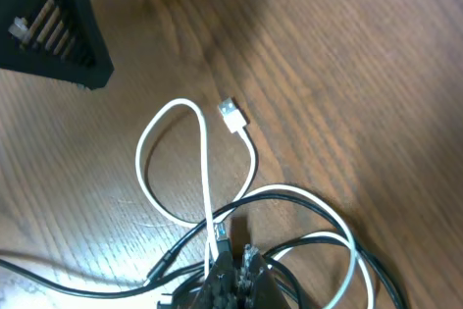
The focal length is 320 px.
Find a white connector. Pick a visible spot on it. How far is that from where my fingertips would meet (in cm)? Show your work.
Where the fingertips would meet: at (230, 284), depth ≈ 9.5 cm
White connector: at (235, 121), depth ≈ 25.0 cm
Ahead = object depth - fingertip depth = 25.0 - 9.5 = 15.5 cm
Right of the fingertips ≈ 0.4 cm
Down from the fingertips ≈ -7.1 cm
Total distance = √(ahead² + right² + down²) = √(15.5² + 0.4² + (-7.1)²) = 17.1 cm
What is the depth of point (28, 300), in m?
0.247
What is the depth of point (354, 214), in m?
0.236
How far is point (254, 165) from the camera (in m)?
0.247
